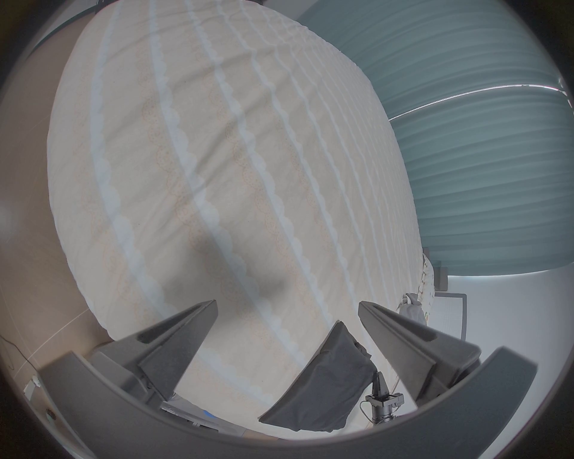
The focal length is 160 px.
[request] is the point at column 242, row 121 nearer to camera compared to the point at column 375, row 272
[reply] Yep
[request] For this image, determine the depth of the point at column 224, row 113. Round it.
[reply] 15 centimeters
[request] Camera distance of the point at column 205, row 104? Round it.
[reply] 13 centimeters
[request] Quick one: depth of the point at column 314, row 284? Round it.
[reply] 21 centimeters
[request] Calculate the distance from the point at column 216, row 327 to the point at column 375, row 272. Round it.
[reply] 36 centimeters
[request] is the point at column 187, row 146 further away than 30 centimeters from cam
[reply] Nope
